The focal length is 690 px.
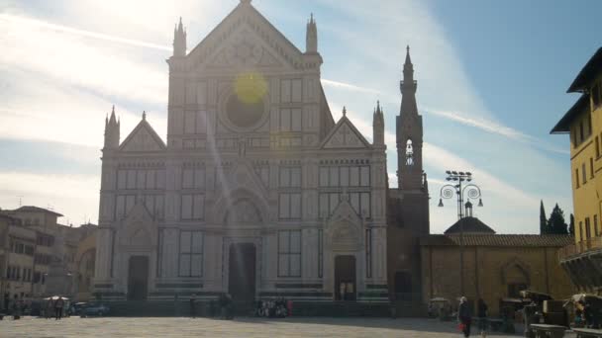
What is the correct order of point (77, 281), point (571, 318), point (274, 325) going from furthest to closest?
1. point (77, 281)
2. point (571, 318)
3. point (274, 325)

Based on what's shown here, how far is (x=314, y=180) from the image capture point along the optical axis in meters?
47.9

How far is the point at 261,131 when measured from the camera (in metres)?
49.3

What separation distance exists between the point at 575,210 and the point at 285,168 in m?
19.0

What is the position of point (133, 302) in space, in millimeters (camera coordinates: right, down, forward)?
(-11229, 8977, 46438)

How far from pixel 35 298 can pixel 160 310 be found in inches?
642

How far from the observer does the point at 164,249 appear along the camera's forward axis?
4838cm

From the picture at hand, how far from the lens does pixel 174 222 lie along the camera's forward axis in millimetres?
48531

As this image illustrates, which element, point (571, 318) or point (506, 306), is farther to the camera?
point (571, 318)

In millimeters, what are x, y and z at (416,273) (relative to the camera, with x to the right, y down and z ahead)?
(8258, 7479, 49688)

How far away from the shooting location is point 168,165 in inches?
1941

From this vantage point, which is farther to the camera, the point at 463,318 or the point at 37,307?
the point at 37,307

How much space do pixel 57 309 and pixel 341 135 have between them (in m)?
21.5

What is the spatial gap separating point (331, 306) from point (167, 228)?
12.8 m

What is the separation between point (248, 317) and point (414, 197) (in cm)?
2971

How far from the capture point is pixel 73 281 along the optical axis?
59.8 meters

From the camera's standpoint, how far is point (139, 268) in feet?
160

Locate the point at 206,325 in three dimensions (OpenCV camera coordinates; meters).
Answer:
(-4.41, 7.32, 32.38)

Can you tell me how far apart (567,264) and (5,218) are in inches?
1932

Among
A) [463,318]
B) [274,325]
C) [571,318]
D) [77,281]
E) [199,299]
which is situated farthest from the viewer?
[77,281]

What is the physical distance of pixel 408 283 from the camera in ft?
163

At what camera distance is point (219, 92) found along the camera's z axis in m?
50.4

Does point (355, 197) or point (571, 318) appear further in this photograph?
point (355, 197)
